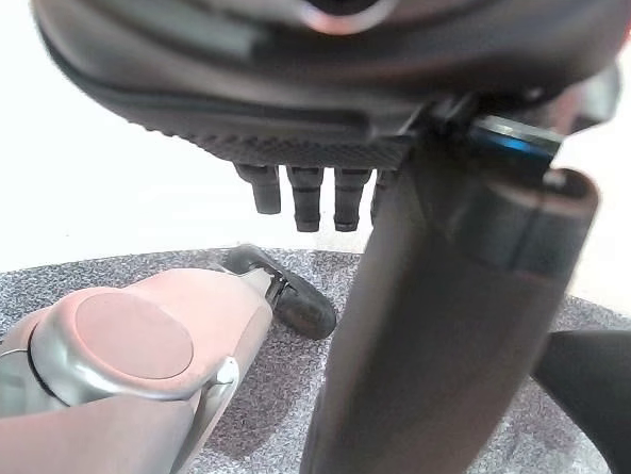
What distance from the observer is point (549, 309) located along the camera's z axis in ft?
0.20

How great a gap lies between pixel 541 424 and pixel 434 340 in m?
0.64

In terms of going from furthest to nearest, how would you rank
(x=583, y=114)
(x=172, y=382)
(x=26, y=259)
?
1. (x=26, y=259)
2. (x=172, y=382)
3. (x=583, y=114)

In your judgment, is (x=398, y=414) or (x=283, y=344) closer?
(x=398, y=414)

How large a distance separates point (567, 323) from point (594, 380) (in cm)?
20.0

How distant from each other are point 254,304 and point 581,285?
1.855ft

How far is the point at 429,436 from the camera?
0.236ft

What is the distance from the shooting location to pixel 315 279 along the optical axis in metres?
0.49

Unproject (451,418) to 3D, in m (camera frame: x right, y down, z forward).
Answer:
(0.030, 0.040, 0.069)

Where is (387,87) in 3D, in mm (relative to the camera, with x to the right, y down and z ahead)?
(13, -26, 58)

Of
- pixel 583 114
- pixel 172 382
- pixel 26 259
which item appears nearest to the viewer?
pixel 583 114

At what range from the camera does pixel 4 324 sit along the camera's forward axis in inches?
17.38

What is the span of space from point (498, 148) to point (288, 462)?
0.54m

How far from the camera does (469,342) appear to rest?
0.207 feet

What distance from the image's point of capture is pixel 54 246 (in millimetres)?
453

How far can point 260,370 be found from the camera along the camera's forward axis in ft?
1.54

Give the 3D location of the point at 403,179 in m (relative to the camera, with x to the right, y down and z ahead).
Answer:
(0.018, -0.012, 0.066)

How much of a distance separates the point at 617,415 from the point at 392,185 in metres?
0.43

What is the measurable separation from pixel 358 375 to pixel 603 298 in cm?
66.9

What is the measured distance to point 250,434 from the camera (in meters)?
0.46

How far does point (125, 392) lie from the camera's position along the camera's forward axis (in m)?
0.13

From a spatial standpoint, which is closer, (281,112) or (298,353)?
(281,112)

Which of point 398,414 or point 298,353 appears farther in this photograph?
point 298,353
